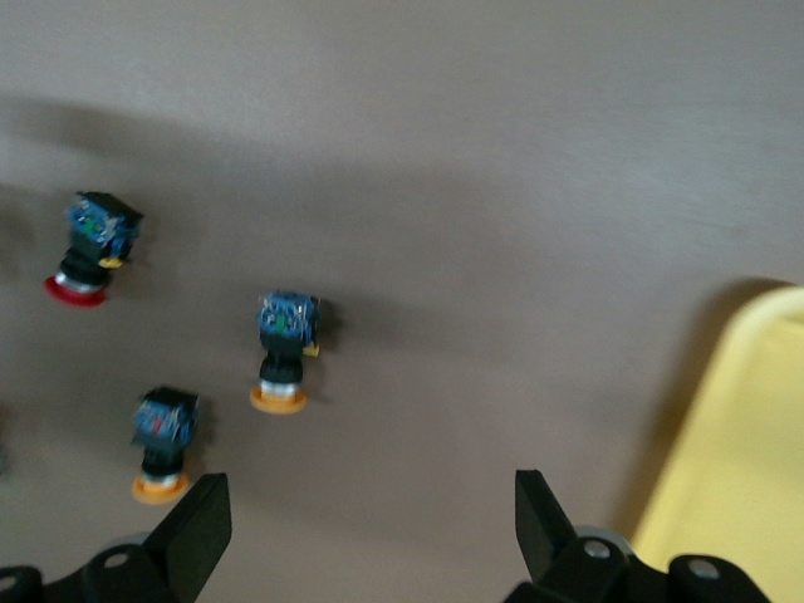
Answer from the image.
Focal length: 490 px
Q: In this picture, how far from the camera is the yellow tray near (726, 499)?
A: 312 mm
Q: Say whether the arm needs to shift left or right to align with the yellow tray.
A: right
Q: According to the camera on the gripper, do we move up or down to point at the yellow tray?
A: down
